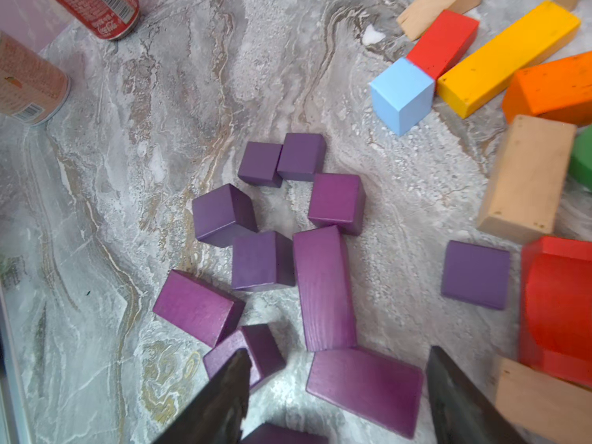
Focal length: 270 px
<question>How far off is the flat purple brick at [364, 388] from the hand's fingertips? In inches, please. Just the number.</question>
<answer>2.4</answer>
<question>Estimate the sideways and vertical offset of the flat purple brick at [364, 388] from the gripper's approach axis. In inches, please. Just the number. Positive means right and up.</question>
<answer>[0.6, -2.1]</answer>
